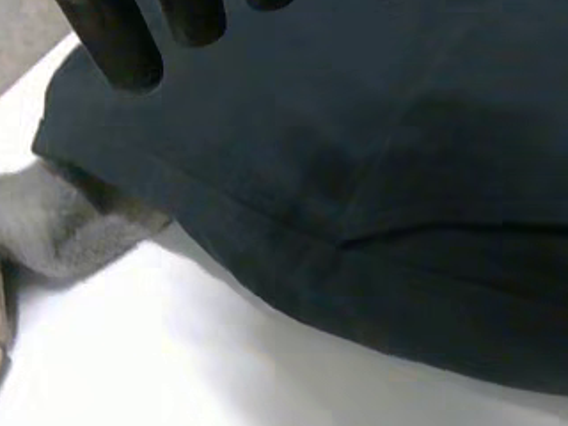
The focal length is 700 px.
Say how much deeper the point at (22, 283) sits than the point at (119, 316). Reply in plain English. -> Seen from the camera, the point at (22, 283) lies further off than the point at (119, 316) by about 5.0 centimetres.
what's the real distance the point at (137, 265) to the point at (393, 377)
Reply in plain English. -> The point at (137, 265) and the point at (393, 377) are 13.1 centimetres apart.
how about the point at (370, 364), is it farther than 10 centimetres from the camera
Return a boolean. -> true
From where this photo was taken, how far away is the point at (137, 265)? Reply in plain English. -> From the lens, the point at (137, 265) is about 28.4 centimetres away.
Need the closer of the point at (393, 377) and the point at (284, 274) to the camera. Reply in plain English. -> Comparing the point at (393, 377) with the point at (284, 274), the nearer to the camera is the point at (393, 377).
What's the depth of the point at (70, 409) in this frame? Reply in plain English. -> In this image, the depth of the point at (70, 409) is roughly 24.8 centimetres.
